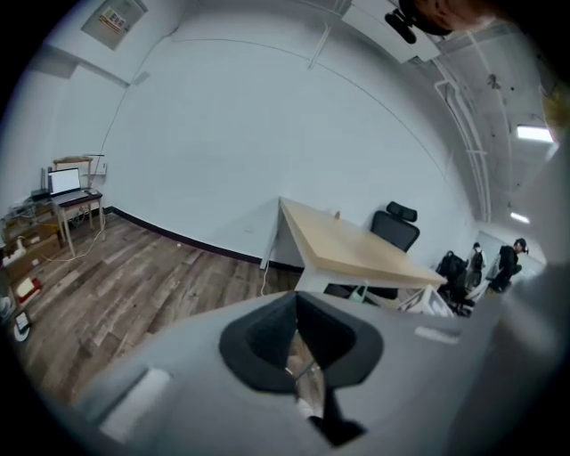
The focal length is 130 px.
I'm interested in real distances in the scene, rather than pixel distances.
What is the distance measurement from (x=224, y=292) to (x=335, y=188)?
4.125 feet

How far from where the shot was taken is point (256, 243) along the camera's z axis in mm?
1230

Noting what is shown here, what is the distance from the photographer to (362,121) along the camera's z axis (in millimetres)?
1022

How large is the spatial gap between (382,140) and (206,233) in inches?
78.49

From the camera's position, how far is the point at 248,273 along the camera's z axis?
110.8cm

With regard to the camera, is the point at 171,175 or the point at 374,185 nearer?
the point at 171,175

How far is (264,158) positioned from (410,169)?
1.695 meters

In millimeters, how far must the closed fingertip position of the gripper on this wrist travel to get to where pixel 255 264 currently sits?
1243

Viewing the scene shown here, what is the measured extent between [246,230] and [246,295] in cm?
55.6

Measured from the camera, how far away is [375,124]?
3.417 feet

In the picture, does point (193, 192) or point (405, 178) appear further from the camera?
point (405, 178)

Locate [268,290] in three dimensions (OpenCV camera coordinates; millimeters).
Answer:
(-190, 530, 1024)

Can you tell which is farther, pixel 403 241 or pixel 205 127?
pixel 403 241

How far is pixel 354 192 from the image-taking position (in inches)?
48.97

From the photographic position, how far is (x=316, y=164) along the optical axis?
110.4 cm

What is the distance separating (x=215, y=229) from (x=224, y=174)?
0.498 m

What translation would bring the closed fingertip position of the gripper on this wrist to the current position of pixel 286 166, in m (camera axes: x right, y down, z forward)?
(-0.055, -0.547, 0.962)

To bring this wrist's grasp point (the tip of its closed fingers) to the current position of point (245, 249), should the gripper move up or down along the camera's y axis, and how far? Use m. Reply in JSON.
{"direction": "down", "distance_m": 0.176}

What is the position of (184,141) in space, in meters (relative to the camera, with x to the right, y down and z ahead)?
(-0.903, -0.715, 0.845)

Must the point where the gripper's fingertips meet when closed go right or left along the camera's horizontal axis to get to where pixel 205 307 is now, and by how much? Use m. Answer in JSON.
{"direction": "left", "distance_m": 0.542}

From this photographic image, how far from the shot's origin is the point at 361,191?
4.104 ft

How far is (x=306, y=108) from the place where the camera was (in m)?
0.930

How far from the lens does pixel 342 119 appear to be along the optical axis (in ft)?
3.283

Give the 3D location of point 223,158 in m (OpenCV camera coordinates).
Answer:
(-0.562, -0.548, 0.965)

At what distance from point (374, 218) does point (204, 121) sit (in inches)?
73.68
